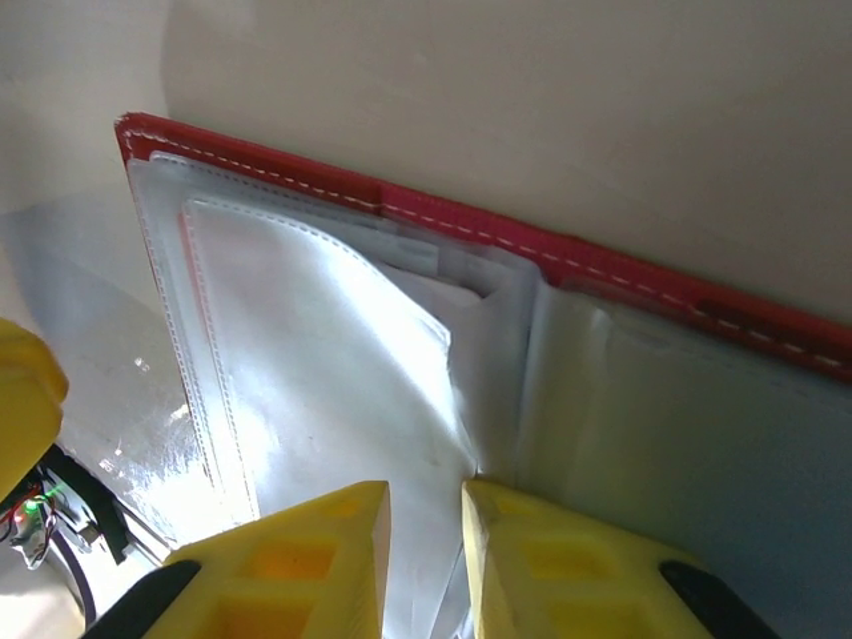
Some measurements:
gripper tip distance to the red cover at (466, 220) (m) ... 0.053
